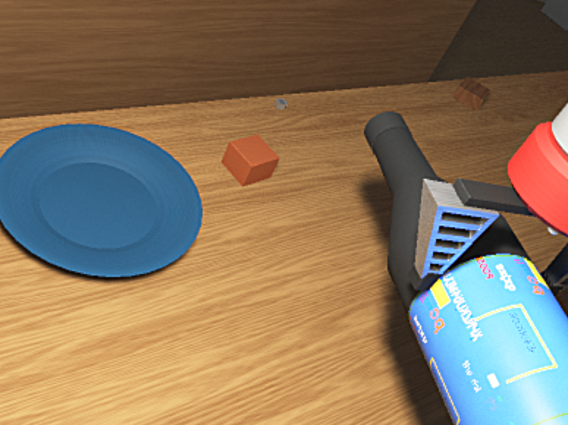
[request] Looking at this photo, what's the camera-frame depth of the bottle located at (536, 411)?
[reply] 32.5 centimetres.
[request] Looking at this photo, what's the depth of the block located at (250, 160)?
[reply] 65.6 centimetres.
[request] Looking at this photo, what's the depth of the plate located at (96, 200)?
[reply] 58.5 centimetres.
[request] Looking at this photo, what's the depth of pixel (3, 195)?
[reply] 53.7 centimetres.
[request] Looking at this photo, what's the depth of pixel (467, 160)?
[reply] 85.3 centimetres.
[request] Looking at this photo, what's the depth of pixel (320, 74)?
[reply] 141.2 centimetres.
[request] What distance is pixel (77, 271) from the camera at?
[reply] 51.3 centimetres.
